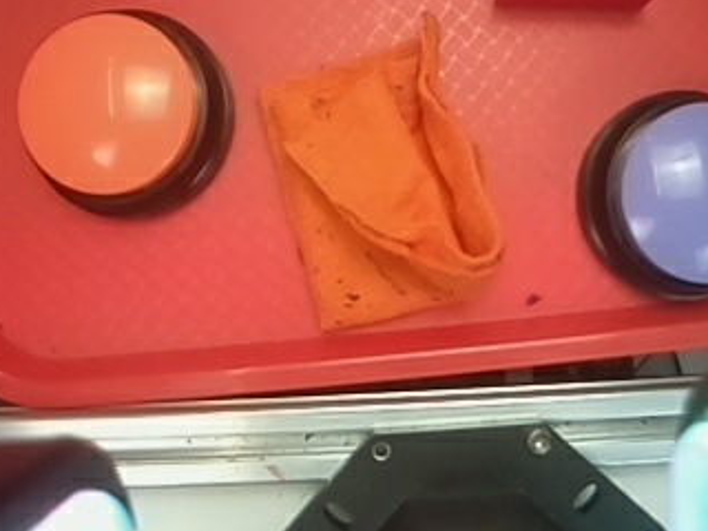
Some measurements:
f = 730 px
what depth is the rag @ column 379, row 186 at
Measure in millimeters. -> The rag @ column 379, row 186 sits about 280 mm away.
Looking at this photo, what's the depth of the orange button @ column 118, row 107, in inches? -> I'd estimate 11 in.
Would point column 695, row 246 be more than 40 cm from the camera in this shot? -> No
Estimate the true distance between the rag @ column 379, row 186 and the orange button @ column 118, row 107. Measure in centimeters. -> Close to 10 cm.
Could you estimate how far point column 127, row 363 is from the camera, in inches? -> About 12 in.
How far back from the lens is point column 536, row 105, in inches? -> It's roughly 12 in from the lens.
